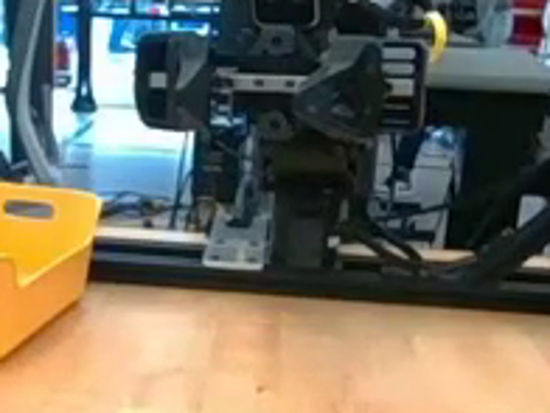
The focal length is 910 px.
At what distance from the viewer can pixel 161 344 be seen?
63.5cm

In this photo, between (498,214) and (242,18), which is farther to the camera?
(498,214)

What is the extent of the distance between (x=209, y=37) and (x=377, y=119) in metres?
0.121

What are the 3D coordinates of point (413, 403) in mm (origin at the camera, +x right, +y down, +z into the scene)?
(86, 124, 573)

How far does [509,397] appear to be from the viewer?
591 mm

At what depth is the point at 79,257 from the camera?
669mm

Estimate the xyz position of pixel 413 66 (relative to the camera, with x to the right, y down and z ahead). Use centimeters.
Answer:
(8.2, -8.3, 57.4)

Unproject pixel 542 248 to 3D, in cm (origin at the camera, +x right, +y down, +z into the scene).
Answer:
(21.5, 3.6, 76.7)

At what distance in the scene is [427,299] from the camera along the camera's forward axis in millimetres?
761

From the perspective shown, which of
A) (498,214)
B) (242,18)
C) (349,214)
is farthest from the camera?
(498,214)

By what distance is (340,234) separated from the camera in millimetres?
785

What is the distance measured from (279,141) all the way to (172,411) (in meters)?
0.272

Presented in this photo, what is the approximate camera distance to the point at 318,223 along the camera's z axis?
75.9 centimetres

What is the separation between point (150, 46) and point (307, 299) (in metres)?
0.254

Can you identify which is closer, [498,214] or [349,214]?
[349,214]

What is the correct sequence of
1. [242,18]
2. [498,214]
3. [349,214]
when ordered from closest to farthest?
[242,18] < [349,214] < [498,214]

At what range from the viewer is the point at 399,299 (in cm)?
76.0

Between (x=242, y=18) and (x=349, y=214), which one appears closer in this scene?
(x=242, y=18)

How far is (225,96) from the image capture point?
0.593 metres

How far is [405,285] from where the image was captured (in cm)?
75.8

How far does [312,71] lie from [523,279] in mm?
312

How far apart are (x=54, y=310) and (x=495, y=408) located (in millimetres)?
308

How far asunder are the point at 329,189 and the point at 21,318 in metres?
0.287
